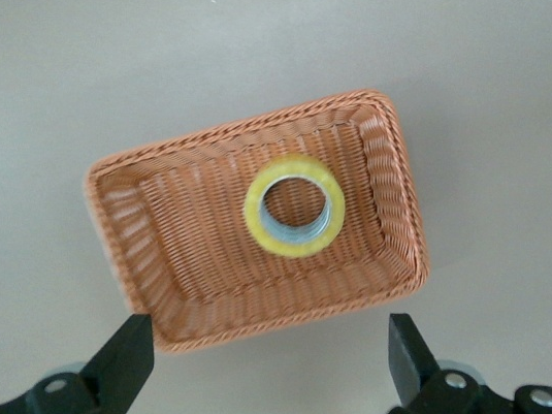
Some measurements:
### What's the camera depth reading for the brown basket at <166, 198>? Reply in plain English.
Estimated at 486 mm.

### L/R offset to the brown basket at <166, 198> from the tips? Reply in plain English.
Best guess: 149 mm left.

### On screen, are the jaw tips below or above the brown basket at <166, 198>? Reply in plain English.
The jaw tips appear below the brown basket at <166, 198> in the photo.

